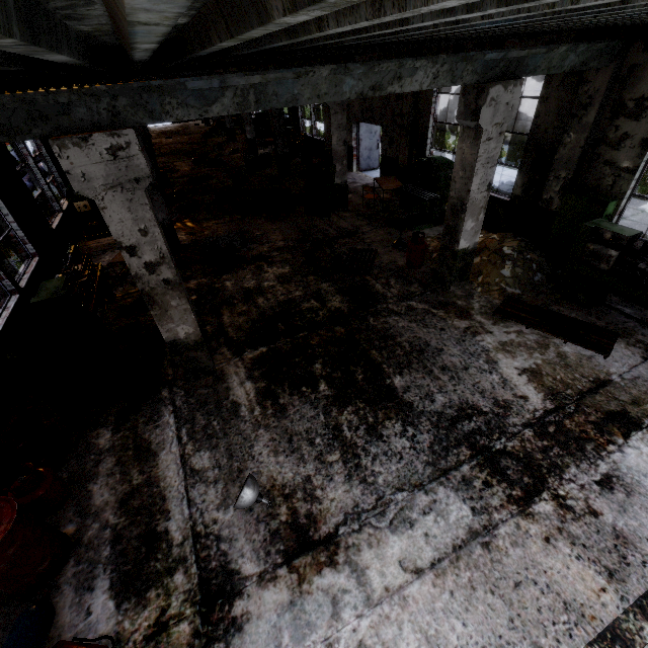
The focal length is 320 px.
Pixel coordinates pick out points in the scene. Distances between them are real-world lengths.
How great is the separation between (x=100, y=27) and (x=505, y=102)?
19.1ft

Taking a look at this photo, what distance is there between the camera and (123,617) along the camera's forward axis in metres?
3.39

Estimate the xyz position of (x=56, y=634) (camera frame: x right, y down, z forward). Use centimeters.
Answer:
(-275, 318, 332)

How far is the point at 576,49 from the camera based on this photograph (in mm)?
5461

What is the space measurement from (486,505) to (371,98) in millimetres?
14582

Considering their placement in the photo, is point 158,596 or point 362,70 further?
point 362,70

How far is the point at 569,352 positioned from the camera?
5844mm

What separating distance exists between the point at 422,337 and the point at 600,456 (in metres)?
3.11

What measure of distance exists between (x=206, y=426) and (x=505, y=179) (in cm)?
1531

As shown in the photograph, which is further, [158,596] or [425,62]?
[425,62]

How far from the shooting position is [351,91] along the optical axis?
443 cm

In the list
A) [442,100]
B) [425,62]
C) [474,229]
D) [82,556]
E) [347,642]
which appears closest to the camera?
[347,642]

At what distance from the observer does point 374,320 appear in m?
6.94

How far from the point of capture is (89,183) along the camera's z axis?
370 cm

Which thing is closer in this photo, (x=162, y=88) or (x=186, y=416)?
(x=162, y=88)

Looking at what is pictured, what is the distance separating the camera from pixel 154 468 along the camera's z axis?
4.66 m

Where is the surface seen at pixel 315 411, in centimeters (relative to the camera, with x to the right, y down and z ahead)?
(-14, 141, 523)

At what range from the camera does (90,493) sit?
4.43 m

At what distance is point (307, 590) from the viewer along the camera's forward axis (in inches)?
136

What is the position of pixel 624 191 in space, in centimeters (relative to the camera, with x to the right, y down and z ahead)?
(620, -273, 669)

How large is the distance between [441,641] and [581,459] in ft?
9.56

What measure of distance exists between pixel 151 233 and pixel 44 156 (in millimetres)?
11420

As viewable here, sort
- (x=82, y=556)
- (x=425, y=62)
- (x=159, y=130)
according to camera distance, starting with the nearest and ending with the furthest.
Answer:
(x=82, y=556) → (x=425, y=62) → (x=159, y=130)
